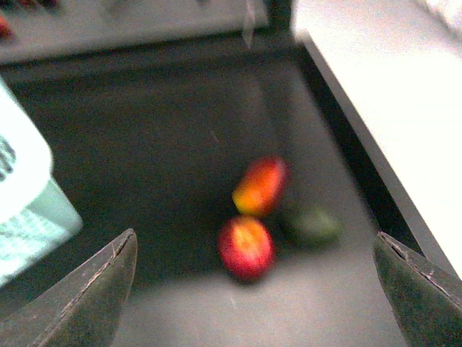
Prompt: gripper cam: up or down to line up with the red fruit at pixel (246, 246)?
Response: Down.

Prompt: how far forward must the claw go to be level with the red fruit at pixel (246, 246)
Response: About 21.6 cm.

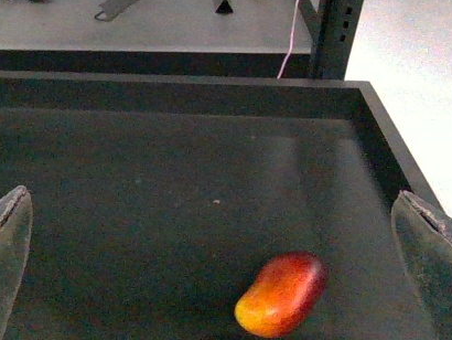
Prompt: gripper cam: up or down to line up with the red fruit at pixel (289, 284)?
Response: Down.

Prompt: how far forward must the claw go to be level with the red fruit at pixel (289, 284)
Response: About 23.6 cm.

